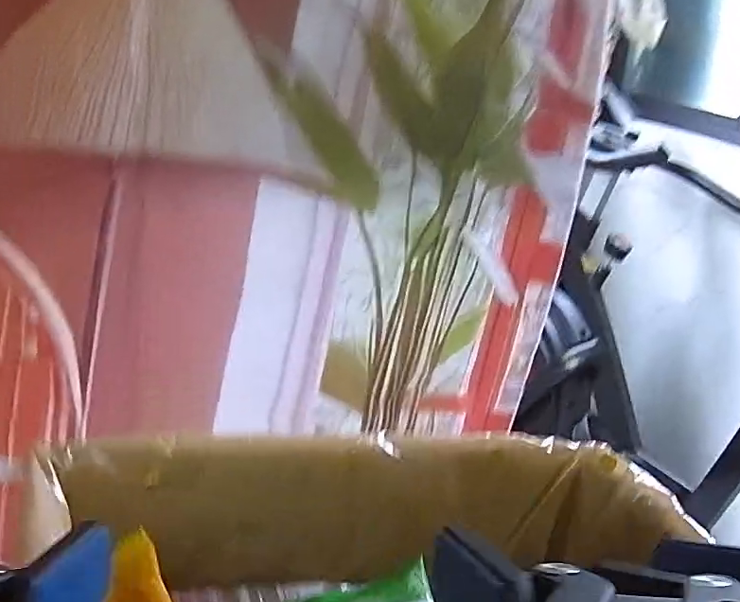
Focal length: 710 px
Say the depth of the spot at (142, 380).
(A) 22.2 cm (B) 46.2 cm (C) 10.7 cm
B
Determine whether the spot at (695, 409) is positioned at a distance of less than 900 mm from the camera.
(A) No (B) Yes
A
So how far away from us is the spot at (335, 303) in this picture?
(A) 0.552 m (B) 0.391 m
A
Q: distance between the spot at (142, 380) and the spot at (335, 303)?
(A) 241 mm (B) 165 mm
B
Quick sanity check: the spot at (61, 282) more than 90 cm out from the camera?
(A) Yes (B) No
B
